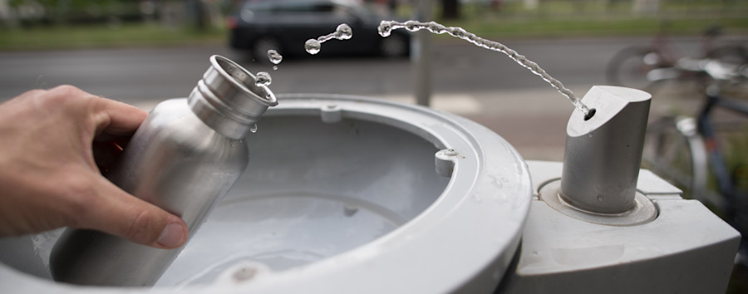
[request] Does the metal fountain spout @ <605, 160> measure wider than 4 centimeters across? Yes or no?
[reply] yes
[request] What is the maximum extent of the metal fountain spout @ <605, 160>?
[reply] 10.2 centimeters
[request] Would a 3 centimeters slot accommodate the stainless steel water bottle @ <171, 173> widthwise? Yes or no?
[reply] no
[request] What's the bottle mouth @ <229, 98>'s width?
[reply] 5.0 centimeters
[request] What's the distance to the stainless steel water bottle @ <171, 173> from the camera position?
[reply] 38.0 centimeters
